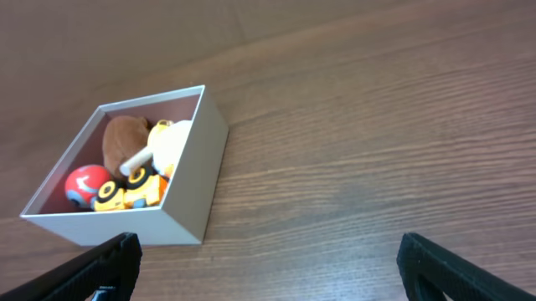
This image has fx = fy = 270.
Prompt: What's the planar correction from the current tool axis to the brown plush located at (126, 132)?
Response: Left by 197 millimeters / down by 64 millimeters

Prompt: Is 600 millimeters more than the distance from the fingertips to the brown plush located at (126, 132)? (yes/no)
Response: Yes

